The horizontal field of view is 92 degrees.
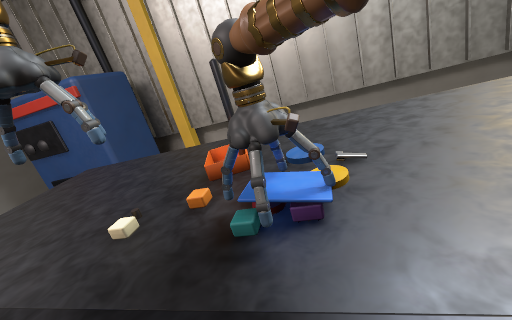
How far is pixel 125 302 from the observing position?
40.8cm

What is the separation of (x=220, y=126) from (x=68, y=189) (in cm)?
188.8

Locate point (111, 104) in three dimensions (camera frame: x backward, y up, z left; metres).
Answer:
(-2.297, 0.511, 1.329)

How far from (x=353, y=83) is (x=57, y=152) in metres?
2.81

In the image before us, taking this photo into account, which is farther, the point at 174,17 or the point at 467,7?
the point at 174,17

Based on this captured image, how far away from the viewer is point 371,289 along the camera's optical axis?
1.016 ft

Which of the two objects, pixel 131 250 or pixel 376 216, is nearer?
pixel 376 216

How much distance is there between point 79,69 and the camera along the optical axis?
2920 millimetres

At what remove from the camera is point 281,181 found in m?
0.55

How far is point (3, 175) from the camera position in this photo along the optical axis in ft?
9.06

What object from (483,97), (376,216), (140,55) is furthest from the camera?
(140,55)

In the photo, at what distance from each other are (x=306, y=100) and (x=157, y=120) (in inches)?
68.49

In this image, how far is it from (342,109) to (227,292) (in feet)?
8.27

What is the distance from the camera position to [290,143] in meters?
0.93

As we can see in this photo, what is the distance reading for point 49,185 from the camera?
2.54 m

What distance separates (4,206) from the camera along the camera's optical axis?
272.4cm

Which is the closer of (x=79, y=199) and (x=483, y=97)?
(x=483, y=97)

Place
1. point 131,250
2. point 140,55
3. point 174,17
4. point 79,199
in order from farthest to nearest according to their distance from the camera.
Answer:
point 140,55 > point 174,17 > point 79,199 > point 131,250

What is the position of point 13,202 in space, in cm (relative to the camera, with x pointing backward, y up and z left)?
(-280.4, -47.7, 272.3)

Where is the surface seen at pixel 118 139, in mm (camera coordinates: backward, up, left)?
(-2303, 189, 1268)

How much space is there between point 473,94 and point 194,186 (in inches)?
39.24

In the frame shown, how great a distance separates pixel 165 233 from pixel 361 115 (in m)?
0.84

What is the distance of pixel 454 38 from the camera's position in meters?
2.04
